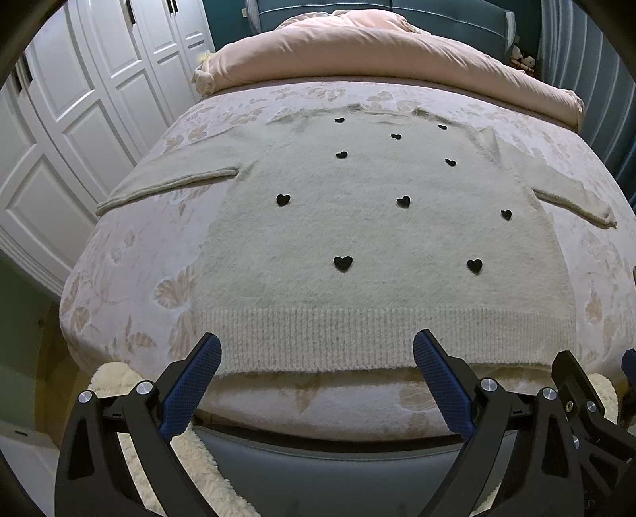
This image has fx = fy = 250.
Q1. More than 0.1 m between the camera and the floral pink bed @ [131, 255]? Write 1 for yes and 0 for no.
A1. 1

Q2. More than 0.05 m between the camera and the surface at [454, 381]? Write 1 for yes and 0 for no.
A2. 1

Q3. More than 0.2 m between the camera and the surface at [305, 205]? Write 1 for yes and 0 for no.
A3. 1

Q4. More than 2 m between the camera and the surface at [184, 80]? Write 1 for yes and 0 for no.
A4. 0

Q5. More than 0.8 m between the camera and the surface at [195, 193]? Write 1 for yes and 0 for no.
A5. 0

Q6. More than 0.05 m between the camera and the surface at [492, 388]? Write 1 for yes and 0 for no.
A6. 1

